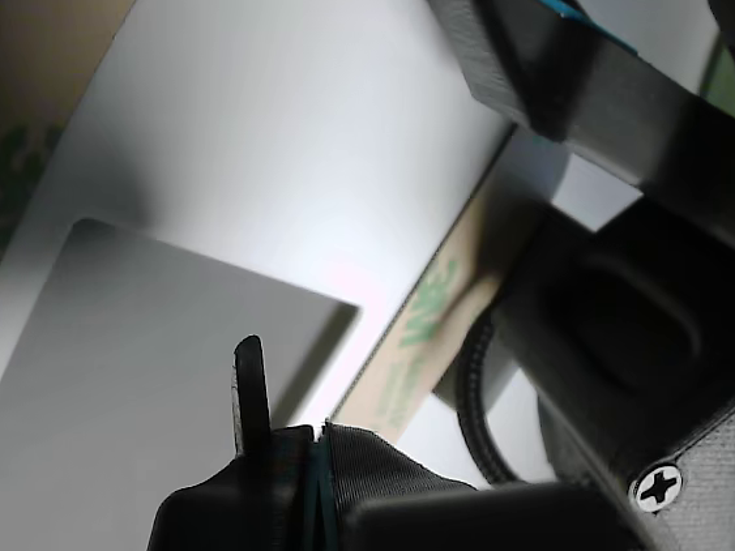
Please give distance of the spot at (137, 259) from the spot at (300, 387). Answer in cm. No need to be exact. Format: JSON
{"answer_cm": 6}
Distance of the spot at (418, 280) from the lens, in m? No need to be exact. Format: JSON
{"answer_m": 0.20}
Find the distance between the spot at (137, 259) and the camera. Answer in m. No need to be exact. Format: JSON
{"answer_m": 0.14}
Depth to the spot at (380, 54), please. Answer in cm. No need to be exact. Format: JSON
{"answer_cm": 15}
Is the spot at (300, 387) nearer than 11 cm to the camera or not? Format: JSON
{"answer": false}
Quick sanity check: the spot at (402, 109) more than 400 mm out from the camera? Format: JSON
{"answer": false}
